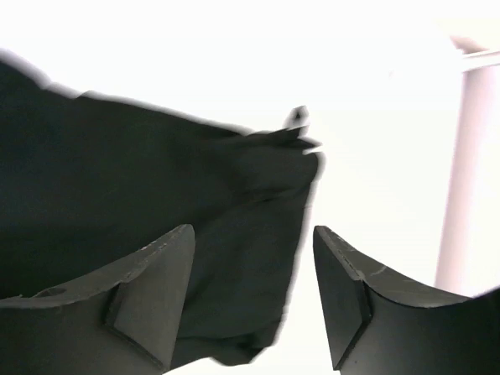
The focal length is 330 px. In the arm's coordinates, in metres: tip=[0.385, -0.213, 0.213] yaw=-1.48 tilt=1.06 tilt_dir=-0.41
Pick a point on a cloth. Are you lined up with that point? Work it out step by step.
Cloth: at (103, 173)
Where the gripper would land if lowered vertically: (135, 214)
Offset right in the image ≈ -0.023 m
Offset up in the image ≈ 0.033 m
Image right, in the arm's axes = (cos(yaw), sin(yaw)) = (cos(-1.48), sin(-1.48)) = (0.091, -0.996)
Image up, in the arm's axes = (-sin(yaw), cos(yaw)) = (0.996, 0.091)
Move = offset right × image right + offset up × image up = -0.023 × (0.091, -0.996) + 0.033 × (0.996, 0.091) = (0.031, 0.026) m
Target = tip + move = (0.385, -0.213) + (0.031, 0.026) = (0.416, -0.187) m
Length of the move = √(0.031² + 0.026²) = 0.040 m
Lined up (within 0.02 m)? 0.040 ≥ 0.02, so no
